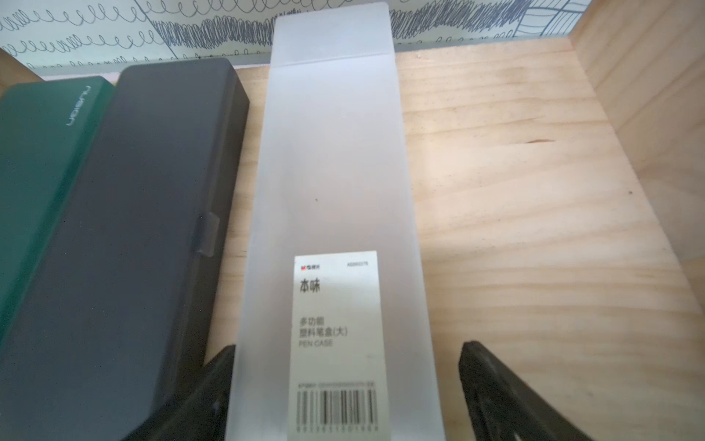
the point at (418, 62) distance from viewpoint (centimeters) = 16.4
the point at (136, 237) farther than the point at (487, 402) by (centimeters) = 3.4
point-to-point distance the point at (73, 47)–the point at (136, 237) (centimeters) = 38.8
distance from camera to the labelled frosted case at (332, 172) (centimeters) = 11.3
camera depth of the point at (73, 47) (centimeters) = 31.2
